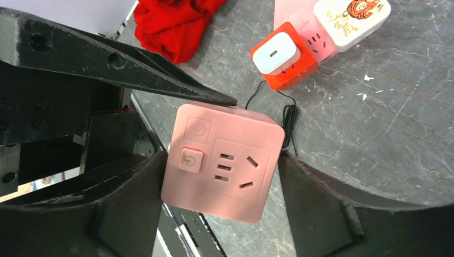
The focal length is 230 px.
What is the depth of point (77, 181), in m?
0.140
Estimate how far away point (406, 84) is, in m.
0.279
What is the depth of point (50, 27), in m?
0.098
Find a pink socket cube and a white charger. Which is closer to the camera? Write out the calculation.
Pink socket cube: at (230, 177), depth ≈ 12.4 cm
White charger: at (350, 16), depth ≈ 23.5 cm
Depths: 12.4 < 23.5
Closer: pink socket cube
